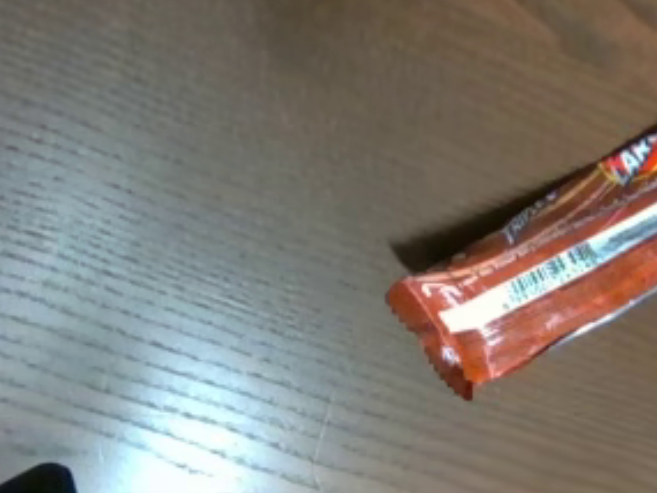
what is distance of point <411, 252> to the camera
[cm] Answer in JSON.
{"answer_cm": 25.2}
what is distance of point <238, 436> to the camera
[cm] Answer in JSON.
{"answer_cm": 26.8}
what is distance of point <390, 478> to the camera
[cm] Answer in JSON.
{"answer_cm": 28.0}
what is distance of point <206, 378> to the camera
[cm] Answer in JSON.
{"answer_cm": 26.0}
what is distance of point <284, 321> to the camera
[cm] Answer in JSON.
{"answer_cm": 25.6}
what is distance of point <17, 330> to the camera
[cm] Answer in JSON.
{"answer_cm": 24.9}
